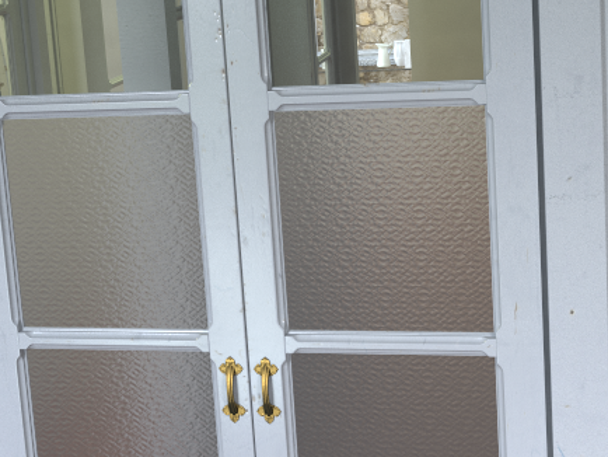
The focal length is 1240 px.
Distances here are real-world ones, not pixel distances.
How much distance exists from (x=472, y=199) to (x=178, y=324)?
576mm

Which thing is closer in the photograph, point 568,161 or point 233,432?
point 568,161

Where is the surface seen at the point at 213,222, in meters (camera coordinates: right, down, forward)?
(-0.16, -0.01, 2.16)

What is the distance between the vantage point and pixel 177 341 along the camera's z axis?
2.23 m

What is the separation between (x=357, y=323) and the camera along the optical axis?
2.17 meters

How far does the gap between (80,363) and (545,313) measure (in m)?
0.84

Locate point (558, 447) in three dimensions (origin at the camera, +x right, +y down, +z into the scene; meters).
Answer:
(0.43, 0.36, 2.13)

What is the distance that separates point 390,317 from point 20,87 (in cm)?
77

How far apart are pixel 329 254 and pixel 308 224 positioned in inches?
2.5

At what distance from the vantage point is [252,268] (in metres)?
2.17

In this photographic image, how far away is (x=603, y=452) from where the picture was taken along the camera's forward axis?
83.2 inches

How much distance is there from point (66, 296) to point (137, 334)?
5.9 inches

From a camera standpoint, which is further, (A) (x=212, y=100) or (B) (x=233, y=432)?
(B) (x=233, y=432)

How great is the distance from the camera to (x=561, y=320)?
2.07m

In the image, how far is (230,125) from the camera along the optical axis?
6.94 feet

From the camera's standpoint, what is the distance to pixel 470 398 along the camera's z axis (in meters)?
2.16

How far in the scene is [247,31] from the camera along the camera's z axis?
206cm

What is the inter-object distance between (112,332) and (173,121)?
0.41 meters

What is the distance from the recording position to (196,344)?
87.6 inches

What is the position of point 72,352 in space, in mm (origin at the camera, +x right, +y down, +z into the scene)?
(-426, 226, 2298)

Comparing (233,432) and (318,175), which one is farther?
(233,432)
